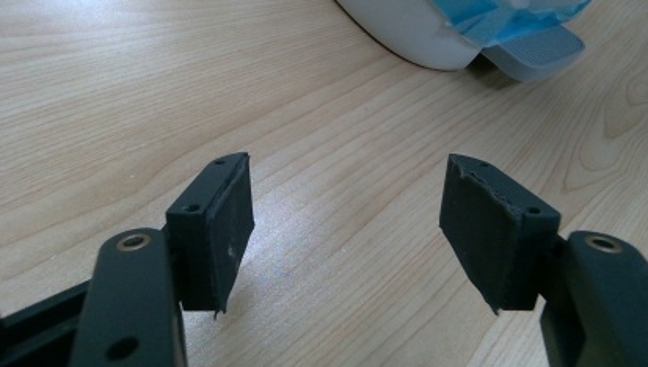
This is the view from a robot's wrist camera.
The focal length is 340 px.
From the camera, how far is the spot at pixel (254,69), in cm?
19.0 cm

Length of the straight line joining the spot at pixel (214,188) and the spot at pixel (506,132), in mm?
188 mm

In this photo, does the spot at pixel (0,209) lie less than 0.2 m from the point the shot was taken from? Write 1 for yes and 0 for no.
1

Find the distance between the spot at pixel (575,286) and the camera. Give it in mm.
64 mm

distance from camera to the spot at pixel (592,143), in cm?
21.9 cm

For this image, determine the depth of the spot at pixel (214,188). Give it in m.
0.084 m

